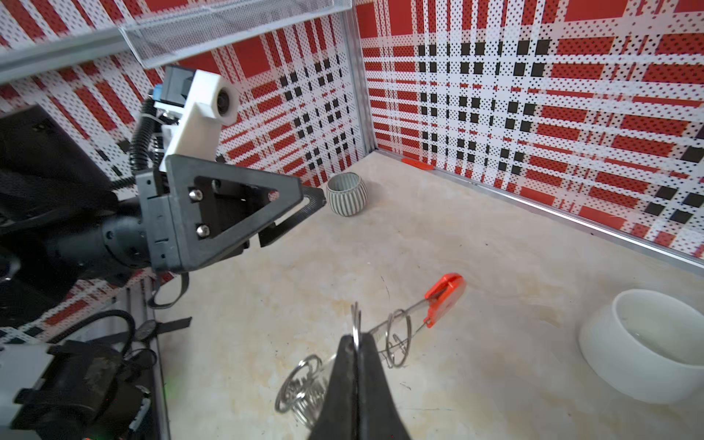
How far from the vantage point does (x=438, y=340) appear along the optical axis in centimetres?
37.4

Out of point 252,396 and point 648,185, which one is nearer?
point 252,396

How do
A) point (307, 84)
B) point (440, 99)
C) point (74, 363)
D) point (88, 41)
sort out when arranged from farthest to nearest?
point (307, 84) → point (440, 99) → point (88, 41) → point (74, 363)

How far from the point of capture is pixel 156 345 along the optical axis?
1.514 feet

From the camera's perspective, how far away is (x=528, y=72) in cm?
45.6

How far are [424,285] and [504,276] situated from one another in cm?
13.7

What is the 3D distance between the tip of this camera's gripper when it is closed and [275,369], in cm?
36.7

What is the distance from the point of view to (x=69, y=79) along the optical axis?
0.421m

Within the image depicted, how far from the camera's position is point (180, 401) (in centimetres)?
38.3

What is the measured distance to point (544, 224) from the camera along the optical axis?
1.601 feet

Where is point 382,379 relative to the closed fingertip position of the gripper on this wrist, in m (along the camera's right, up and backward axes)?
(0.009, 0.006, 0.023)

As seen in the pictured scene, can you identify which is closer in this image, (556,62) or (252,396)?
(252,396)

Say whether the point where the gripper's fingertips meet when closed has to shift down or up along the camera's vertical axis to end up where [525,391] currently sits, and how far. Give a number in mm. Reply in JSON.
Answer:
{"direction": "down", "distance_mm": 158}

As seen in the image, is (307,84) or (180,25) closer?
(180,25)

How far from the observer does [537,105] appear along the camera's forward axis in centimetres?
47.4

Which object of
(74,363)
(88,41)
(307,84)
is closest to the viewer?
(74,363)

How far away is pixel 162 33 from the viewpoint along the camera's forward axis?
17.36 inches

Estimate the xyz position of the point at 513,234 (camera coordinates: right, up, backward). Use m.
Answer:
(0.310, -0.036, -0.485)

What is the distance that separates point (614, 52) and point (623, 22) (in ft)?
0.116

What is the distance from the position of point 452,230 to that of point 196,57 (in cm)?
63.4

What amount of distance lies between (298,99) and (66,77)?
1.428ft

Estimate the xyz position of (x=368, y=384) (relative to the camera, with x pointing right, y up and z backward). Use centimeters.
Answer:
(0.4, -4.4, -6.9)

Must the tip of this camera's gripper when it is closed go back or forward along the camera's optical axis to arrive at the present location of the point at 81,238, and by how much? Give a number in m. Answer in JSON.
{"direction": "forward", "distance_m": 0.090}

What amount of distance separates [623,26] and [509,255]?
1.142ft

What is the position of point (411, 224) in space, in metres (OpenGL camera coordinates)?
(0.126, -0.021, -0.560)

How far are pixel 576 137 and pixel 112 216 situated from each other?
0.665 metres

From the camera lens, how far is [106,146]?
0.484 meters
